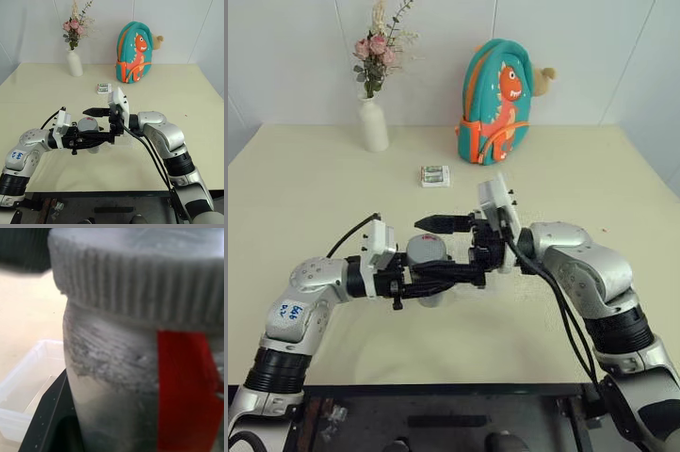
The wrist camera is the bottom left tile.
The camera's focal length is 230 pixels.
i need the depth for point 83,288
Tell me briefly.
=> Estimated at 2.1 inches.
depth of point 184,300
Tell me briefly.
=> Point 184,300 sits about 1.8 inches away.
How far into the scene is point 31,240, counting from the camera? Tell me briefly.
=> 2.6 inches.
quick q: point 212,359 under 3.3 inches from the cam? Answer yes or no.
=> yes
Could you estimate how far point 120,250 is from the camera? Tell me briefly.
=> Somewhere near 1.8 inches.
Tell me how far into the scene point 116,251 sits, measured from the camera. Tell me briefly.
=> Depth: 1.8 inches.
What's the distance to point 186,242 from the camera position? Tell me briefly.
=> Depth: 1.9 inches.
